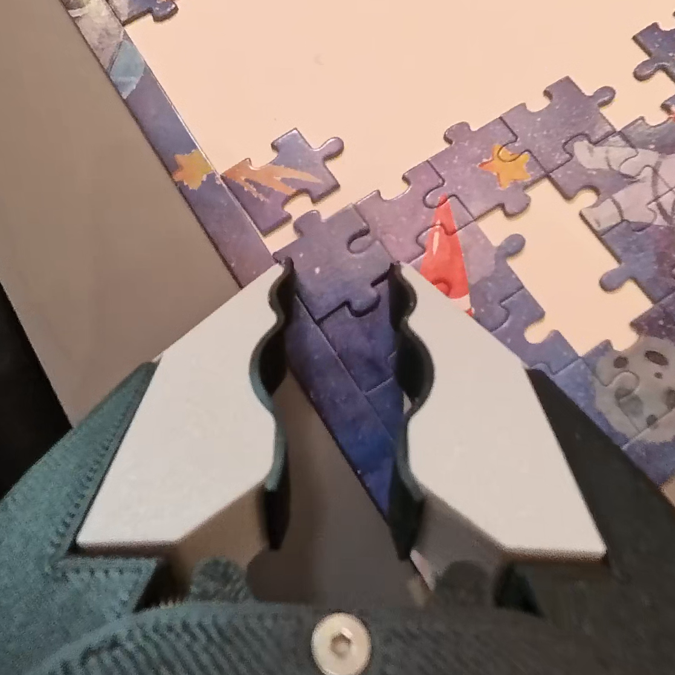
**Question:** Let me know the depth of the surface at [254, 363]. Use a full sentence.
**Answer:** Along the camera's viewing axis, the surface at [254, 363] is 94 millimetres out.

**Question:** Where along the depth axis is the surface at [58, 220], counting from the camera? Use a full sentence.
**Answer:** From where the picture was taken, the surface at [58, 220] is about 164 millimetres away.

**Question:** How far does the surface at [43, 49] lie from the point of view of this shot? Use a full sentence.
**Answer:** The depth of the surface at [43, 49] is 176 millimetres.

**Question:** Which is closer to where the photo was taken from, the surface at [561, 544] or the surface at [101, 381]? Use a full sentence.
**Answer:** Of the surface at [561, 544] and the surface at [101, 381], the shallower in depth is the surface at [561, 544].

